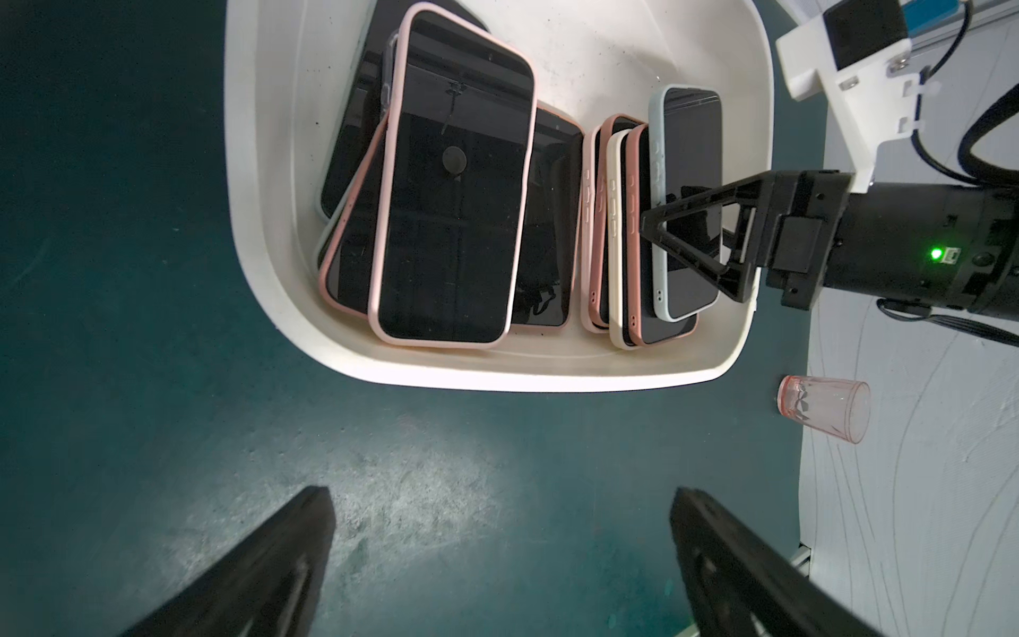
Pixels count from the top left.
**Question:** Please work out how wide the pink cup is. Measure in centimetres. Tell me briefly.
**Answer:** I'd put it at 6.3 centimetres.

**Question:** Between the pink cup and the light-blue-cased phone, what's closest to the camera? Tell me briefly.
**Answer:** The light-blue-cased phone.

